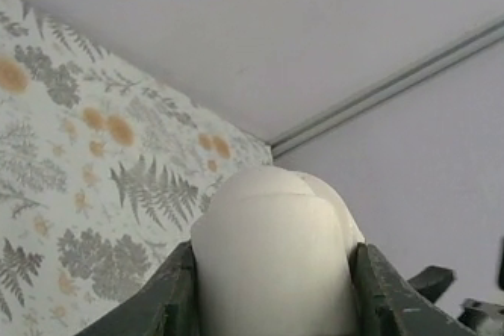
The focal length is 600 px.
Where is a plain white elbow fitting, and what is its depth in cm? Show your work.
Pixel: (274, 239)
Edges: (197, 274), (346, 260)
Size in the image = √((346 − 197)² + (274 − 260)²) = 150 px
Physical size ≈ 3.3 cm
Depth = focal length × physical size ÷ size in the image = 600 × 3.3 ÷ 150 = 13.2 cm
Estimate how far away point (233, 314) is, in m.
0.12
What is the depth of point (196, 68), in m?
0.84
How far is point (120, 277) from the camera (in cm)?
60.1
